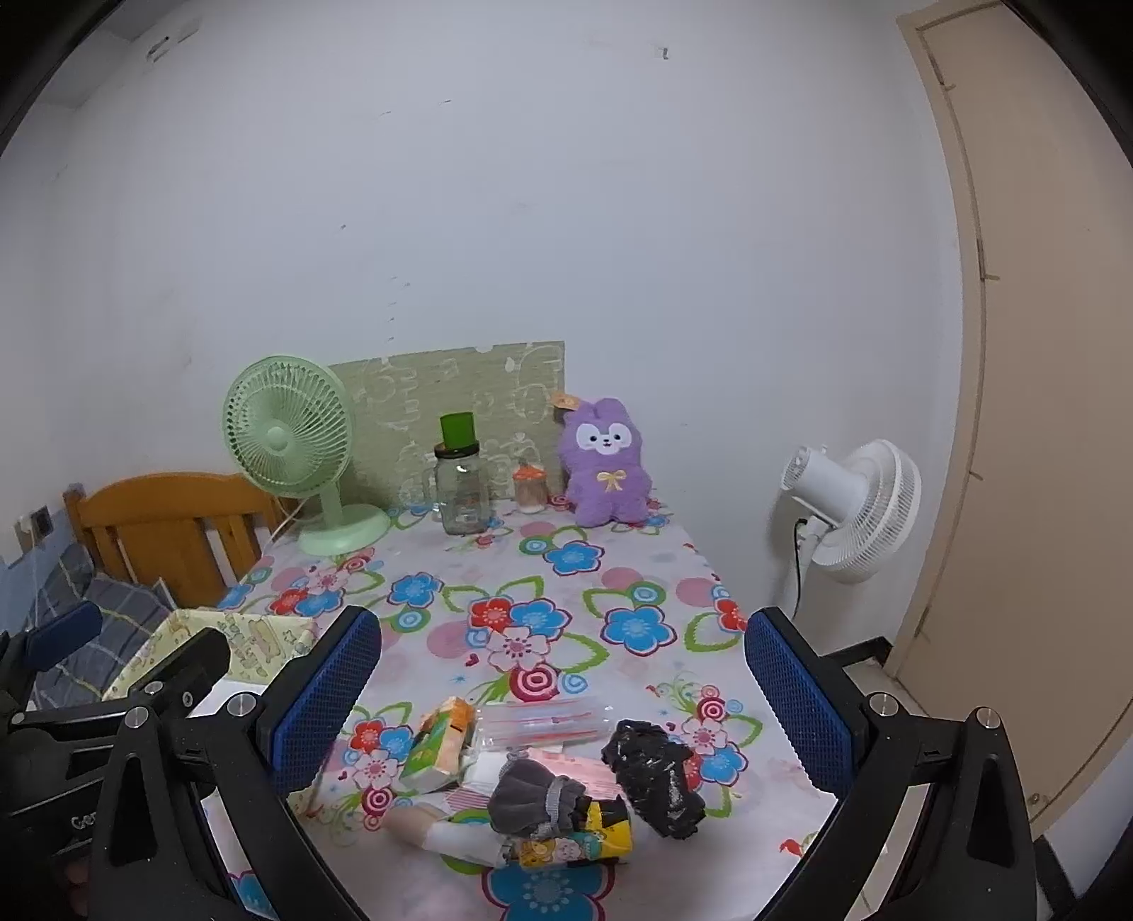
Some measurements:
<question>Can I get the width of the purple plush rabbit (centimetres)? Digits only.</question>
<answer>12.1</answer>
<question>Is the yellow cartoon cloth at (261,641) nearer the camera than the white floor fan, or is it the reverse?</question>
<answer>yellow cartoon cloth</answer>
